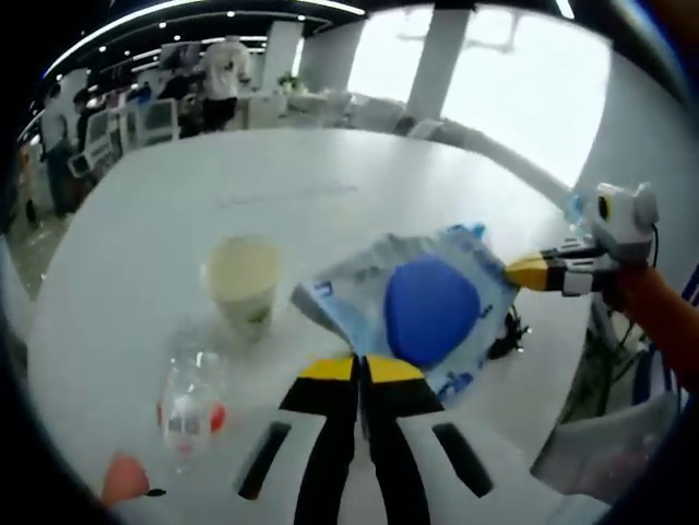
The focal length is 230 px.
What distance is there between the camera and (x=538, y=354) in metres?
0.246

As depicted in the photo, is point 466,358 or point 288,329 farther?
point 288,329

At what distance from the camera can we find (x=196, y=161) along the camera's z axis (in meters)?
0.482

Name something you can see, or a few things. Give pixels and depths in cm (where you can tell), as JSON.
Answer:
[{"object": "clear bottle", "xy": [188, 396]}, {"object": "paper cup", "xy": [245, 282], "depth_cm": 15.8}, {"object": "clear plastic bag", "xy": [352, 293]}, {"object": "white table", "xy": [131, 219]}, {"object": "black cable coil", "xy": [508, 337]}]

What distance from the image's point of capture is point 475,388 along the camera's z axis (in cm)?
20.3

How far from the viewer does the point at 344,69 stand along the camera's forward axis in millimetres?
3541

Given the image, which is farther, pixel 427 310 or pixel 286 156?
pixel 286 156

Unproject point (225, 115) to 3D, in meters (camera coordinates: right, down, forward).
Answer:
(-1.399, -1.480, 1.806)

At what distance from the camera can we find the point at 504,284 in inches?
8.01

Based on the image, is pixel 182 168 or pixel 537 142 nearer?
pixel 182 168

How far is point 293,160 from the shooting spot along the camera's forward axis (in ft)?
1.842

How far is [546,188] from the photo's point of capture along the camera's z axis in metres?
1.561

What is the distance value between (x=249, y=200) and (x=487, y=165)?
150.4cm

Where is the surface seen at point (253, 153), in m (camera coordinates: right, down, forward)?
(-0.297, -0.291, 0.564)

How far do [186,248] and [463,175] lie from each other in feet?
3.119

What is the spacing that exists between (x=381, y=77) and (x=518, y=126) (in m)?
2.414

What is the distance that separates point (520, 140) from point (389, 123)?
1.406 metres

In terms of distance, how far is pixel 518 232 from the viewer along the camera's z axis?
0.555 m
